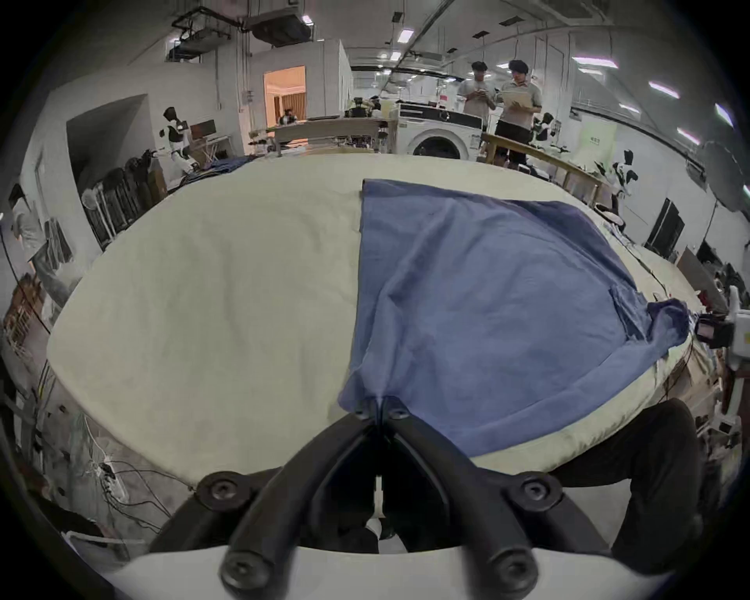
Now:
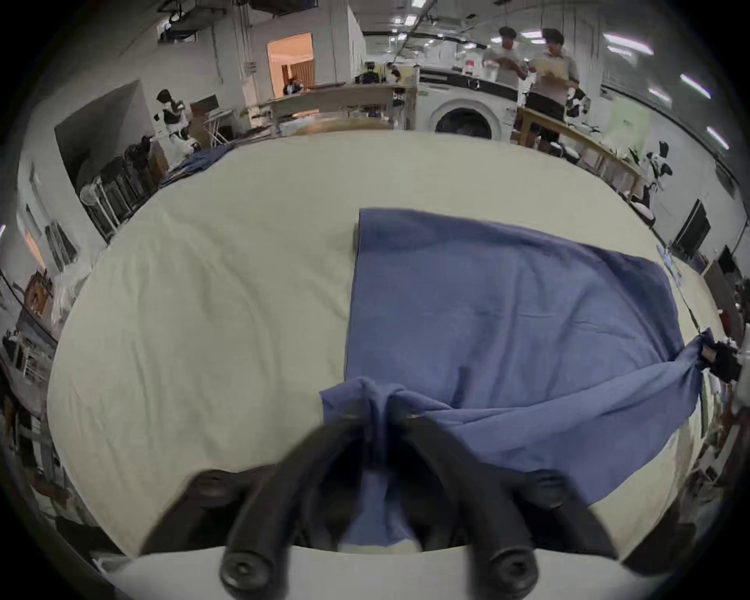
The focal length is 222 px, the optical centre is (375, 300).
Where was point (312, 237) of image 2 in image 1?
[336, 196]
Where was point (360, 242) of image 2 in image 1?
[366, 194]
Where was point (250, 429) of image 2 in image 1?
[307, 256]
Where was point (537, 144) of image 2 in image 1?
[506, 165]
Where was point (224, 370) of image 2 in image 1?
[288, 239]
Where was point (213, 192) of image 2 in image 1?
[248, 182]
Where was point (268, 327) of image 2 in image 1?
[317, 223]
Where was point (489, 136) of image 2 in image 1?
[458, 158]
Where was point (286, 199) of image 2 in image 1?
[312, 183]
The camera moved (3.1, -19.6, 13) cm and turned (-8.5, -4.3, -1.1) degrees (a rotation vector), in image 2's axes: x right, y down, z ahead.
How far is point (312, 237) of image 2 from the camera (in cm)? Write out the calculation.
Match in image 1: (336, 196)
Lens distortion: too large to triangulate
Depth by eye: about 25.9 cm
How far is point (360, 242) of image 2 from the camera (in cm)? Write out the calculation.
Match in image 1: (366, 194)
Lens distortion: too large to triangulate
Depth by eye: about 22.6 cm
